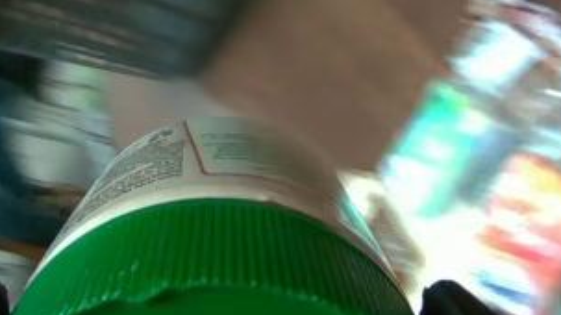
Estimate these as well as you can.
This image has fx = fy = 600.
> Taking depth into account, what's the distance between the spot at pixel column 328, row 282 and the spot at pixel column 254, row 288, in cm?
It's about 1.1 centimetres.
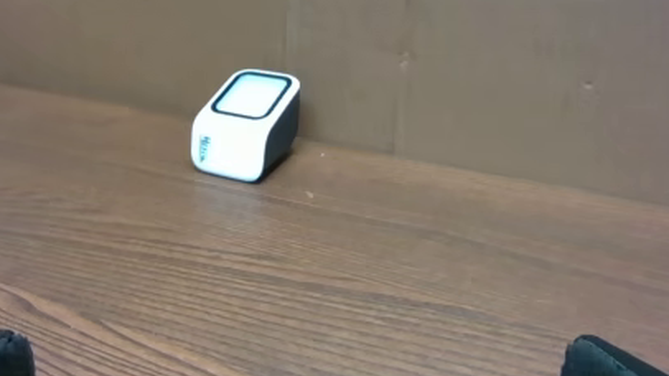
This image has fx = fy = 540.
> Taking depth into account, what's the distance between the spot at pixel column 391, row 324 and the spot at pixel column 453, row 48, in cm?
It's about 32.6 centimetres.
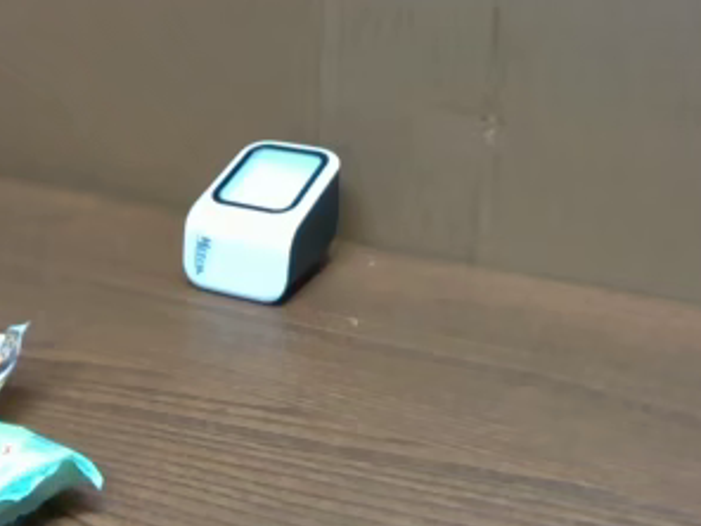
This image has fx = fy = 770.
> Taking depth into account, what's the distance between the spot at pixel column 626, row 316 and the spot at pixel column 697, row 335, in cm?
It's about 5.0 centimetres.
